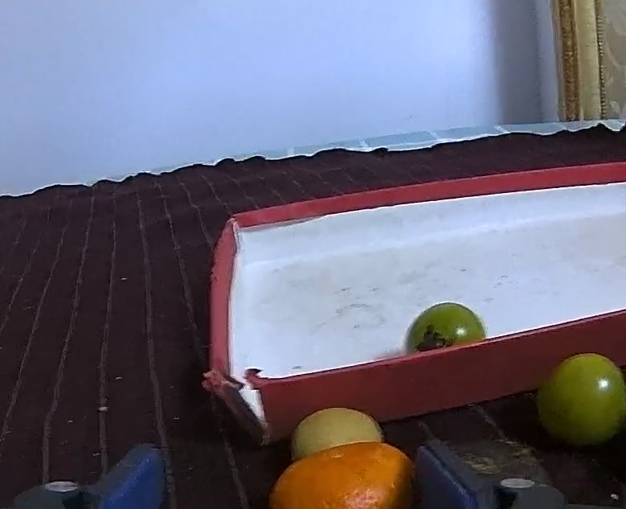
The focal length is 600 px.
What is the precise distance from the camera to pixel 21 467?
0.213m

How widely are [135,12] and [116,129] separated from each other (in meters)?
0.212

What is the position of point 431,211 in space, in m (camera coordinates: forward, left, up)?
(0.395, -0.079, 0.029)

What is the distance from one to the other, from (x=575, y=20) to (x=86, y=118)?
829 millimetres

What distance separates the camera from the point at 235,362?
0.851 ft

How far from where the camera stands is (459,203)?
397mm

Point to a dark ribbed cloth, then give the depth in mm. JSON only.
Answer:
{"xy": [15, 324], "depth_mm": 350}

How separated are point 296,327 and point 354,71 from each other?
2.441ft

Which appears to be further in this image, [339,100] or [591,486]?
[339,100]

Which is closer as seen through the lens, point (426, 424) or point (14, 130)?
point (426, 424)

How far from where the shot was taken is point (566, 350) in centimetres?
21.8

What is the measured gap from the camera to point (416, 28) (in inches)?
36.51

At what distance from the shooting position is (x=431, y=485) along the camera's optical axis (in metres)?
0.124

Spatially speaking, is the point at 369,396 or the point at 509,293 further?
the point at 509,293

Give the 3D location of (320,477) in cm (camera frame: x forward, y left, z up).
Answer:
(15.5, -0.2, -6.0)

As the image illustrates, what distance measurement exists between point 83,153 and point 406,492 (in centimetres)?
101.4

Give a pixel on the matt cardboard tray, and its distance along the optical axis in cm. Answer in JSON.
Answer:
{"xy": [457, 380], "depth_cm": 21.5}

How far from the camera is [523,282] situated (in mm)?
321

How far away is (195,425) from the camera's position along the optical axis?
23.4 centimetres
